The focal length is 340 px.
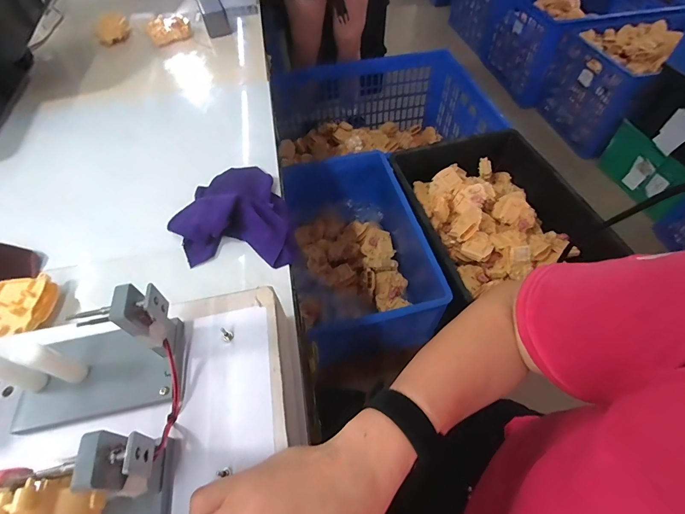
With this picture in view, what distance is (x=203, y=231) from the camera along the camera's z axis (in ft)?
1.398

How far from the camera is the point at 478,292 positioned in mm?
830

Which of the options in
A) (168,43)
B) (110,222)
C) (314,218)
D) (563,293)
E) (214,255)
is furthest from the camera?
(314,218)

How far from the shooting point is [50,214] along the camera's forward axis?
0.486 meters

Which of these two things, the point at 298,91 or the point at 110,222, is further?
the point at 298,91

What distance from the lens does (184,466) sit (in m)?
0.243

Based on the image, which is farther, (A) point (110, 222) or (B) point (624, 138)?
(B) point (624, 138)

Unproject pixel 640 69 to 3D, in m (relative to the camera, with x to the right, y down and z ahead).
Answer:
(1.259, -0.791, 1.452)

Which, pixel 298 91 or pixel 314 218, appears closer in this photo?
pixel 314 218

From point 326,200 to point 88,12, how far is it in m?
0.900

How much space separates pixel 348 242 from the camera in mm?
1017

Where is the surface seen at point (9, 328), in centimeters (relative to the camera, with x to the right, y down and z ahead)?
(-35.0, 7.5, 36.1)

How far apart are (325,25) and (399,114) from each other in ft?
1.659

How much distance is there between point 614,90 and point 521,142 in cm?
87.9

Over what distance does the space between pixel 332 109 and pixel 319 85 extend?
0.445 ft

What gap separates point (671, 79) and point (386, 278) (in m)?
1.354

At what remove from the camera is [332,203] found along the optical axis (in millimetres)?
1085

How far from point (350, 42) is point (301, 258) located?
3.327 ft

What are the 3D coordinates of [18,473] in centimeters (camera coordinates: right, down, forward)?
(-17.3, 11.5, 18.3)

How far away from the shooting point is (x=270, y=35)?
2.023 metres

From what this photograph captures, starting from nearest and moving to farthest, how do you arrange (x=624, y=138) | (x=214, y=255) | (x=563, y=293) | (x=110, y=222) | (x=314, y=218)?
(x=563, y=293) → (x=214, y=255) → (x=110, y=222) → (x=314, y=218) → (x=624, y=138)

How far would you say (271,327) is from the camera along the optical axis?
30.6 cm

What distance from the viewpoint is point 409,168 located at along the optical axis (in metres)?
1.023
